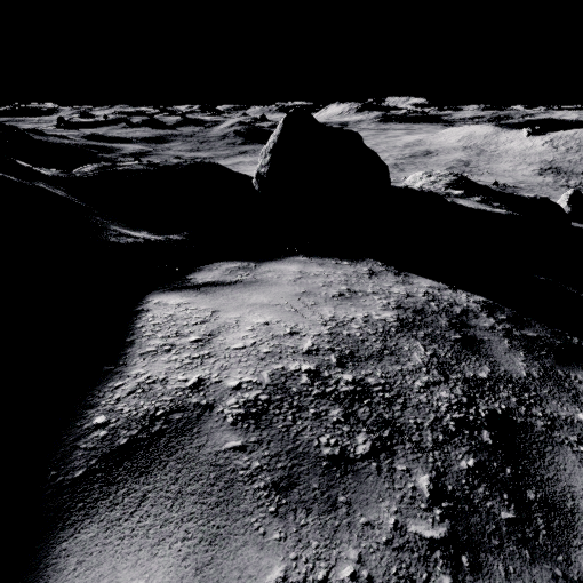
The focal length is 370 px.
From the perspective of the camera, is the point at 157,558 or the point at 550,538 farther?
the point at 550,538

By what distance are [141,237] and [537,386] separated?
16.1 feet

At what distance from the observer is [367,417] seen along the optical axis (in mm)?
2267

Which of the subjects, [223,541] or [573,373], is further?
[573,373]

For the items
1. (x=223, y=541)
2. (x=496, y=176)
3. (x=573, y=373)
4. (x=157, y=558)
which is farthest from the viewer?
(x=496, y=176)

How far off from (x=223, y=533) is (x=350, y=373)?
1.44 meters

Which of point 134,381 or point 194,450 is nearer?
point 194,450

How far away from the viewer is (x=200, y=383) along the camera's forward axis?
7.54 feet

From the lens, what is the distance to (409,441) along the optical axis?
215 cm

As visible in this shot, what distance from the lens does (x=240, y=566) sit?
4.50 ft

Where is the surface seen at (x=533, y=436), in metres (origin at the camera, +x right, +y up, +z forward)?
(1.65, -0.99, 2.44)

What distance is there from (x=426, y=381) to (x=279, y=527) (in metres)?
1.70

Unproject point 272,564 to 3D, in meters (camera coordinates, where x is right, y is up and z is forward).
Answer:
(-0.07, -1.03, 1.40)

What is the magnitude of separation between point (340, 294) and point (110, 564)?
11.0 ft

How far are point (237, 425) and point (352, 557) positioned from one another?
819 mm

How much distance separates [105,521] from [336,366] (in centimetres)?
168

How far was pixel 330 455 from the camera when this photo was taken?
193 cm

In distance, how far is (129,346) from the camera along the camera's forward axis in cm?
268

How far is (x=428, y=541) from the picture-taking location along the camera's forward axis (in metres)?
1.60

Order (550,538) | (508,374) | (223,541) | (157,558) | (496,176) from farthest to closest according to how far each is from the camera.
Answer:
(496,176) > (508,374) > (550,538) > (223,541) > (157,558)

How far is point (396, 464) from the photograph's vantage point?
1.97m

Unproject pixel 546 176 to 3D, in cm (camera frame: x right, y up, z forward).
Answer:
(5437, 2415, 7498)

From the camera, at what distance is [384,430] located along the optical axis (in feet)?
7.20
